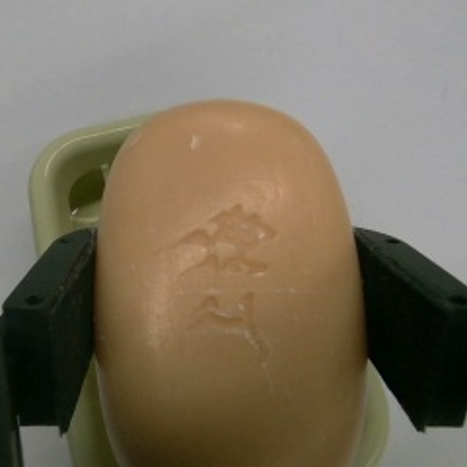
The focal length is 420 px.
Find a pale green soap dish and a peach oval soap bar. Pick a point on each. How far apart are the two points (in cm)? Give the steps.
Pale green soap dish: pixel (71, 168), depth ≈ 14.1 cm
Peach oval soap bar: pixel (232, 357), depth ≈ 7.2 cm
Gap across the image ≈ 6.3 cm
Depth gap = 14.1 - 7.2 = 6.9 cm
Total distance = √(gap across the image² + depth gap²) = √(6.3² + 6.9²) = 9.3 cm
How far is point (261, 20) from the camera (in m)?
0.20
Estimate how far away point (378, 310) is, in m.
0.08
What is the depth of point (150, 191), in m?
0.08
